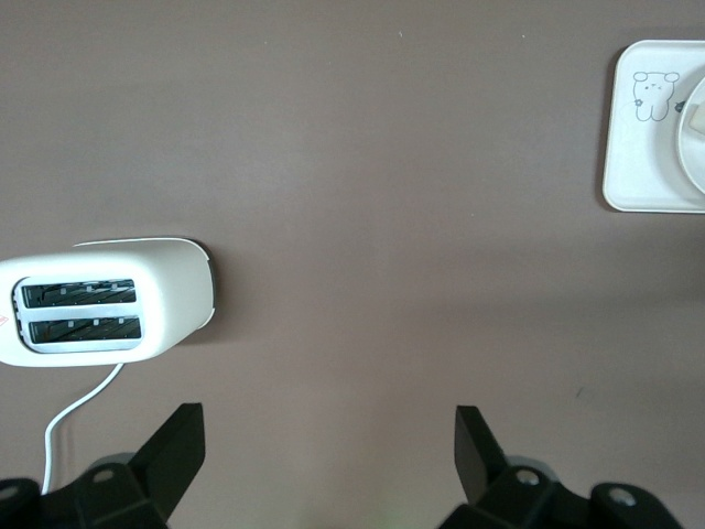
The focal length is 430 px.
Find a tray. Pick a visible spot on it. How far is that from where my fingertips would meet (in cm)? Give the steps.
Where the fingertips would meet: at (329, 430), depth ≈ 16.4 cm
Tray: at (644, 176), depth ≈ 58.6 cm
Ahead = object depth − fingertip depth = 58.6 − 16.4 = 42.2 cm
Right of the fingertips ≈ 41.0 cm
Down from the fingertips ≈ -19.0 cm
Distance = √(ahead² + right² + down²) = √(42.2² + 41.0² + (-19.0)²) = 61.8 cm
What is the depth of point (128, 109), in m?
0.59
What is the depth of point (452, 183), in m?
0.60
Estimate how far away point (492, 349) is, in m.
0.63
